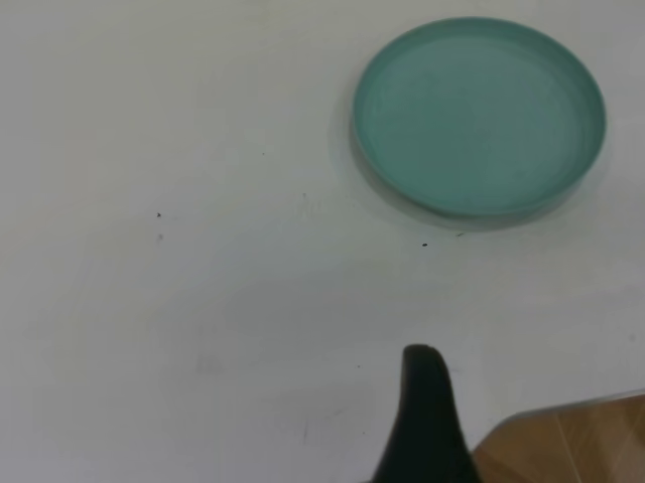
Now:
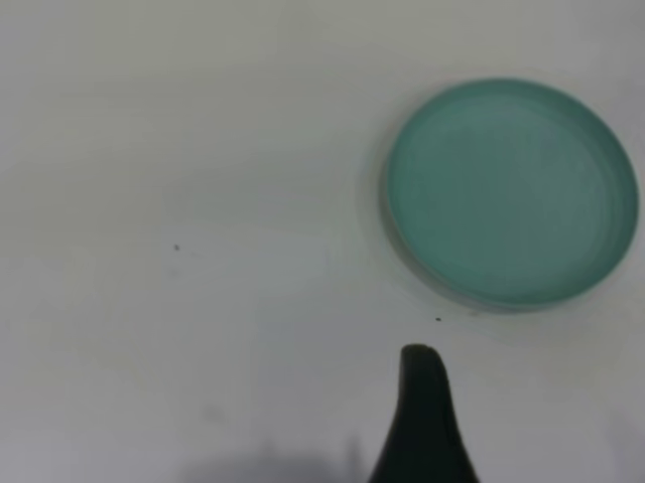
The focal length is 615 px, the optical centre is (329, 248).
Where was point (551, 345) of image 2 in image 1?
[541, 252]
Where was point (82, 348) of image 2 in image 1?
[73, 319]
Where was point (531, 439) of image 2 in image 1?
[535, 342]
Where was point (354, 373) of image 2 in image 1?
[346, 305]
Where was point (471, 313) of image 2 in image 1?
[455, 234]
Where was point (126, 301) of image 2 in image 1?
[114, 270]
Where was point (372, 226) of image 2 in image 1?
[347, 171]
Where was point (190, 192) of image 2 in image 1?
[168, 165]
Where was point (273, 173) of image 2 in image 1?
[245, 138]
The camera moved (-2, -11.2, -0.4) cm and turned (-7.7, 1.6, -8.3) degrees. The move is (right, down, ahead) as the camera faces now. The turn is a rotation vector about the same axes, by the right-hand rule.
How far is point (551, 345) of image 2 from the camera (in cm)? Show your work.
In image 1: (541, 252)
Lens distortion: small
Corrected for the turn = (541, 252) rotated by (7.7, -1.6, 8.3) degrees = (526, 199)
Disparity in y = 199 - 345 = -146 px
Pixels from centre = 199 - 248 = -49 px
Depth = (focal length * move down - pixels from centre * move ahead) / disparity = (615 * (-11.2) - (-49) * (-0.4)) / (-146) = (-6888 - 19.6) / (-146) = -6907.6 / (-146) = 47.3 cm
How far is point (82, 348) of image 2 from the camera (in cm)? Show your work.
In image 1: (73, 319)
Lens distortion: small
Corrected for the turn = (73, 319) rotated by (7.7, -1.6, 8.3) degrees = (52, 197)
Disparity in y = 197 - 348 = -151 px
Pixels from centre = 197 - 248 = -51 px
Depth = (focal length * move down - pixels from centre * move ahead) / disparity = (615 * (-11.2) - (-51) * (-0.4)) / (-151) = (-6888 - 20.4) / (-151) = -6908.4 / (-151) = 45.8 cm
